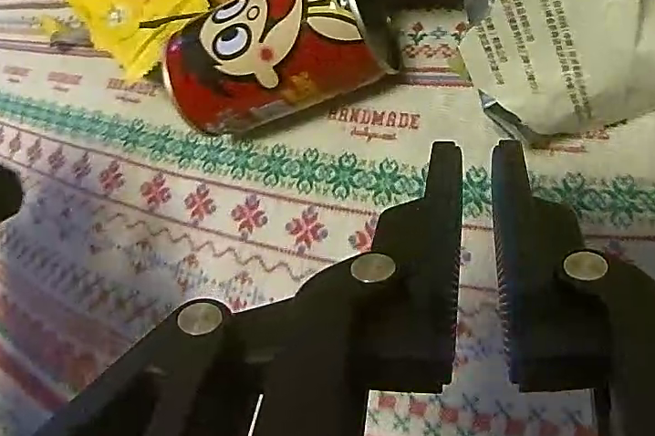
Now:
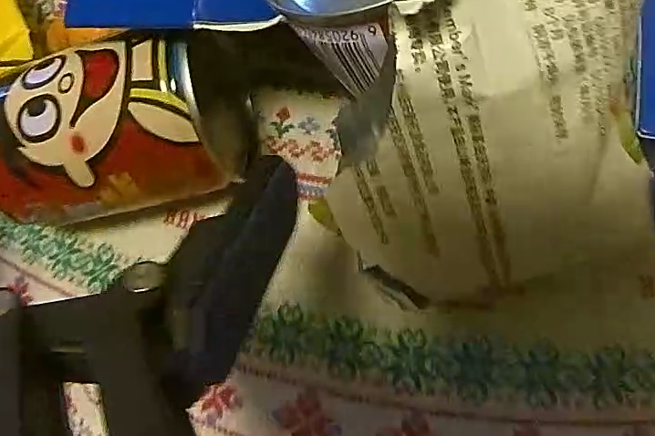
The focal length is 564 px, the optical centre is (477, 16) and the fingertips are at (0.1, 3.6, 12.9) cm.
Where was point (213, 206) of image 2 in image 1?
[367, 100]
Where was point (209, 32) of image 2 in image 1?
out of view
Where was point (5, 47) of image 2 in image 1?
[181, 6]
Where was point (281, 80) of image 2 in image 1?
[412, 5]
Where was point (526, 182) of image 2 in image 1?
[591, 27]
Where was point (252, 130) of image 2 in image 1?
[395, 42]
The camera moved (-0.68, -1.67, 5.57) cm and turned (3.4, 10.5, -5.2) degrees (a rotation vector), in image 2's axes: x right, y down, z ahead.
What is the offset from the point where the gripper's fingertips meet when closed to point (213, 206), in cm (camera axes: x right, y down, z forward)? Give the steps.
Same point in image 1: (367, 100)
Lens distortion: too large to triangulate
Estimated depth ≈ 14.7 cm
Right of the camera ≈ -7.8 cm
Down from the camera ≈ 5.6 cm
Offset = (right, down, depth) - fingertips = (-7.8, 5.6, 14.7) - (0.1, 3.6, 12.9) = (-7.9, 2.0, 1.8) cm
Between the fingers? no
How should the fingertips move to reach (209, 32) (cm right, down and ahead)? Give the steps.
Same point in image 1: out of view, so can't triangulate
Estimated depth ≈ 13.7 cm
Right of the camera ≈ -7.1 cm
Down from the camera ≈ 0.4 cm
Offset = (right, down, depth) - fingertips = (-7.1, 0.4, 13.7) - (0.1, 3.6, 12.9) = (-7.2, -3.2, 0.8) cm
Between the fingers? no
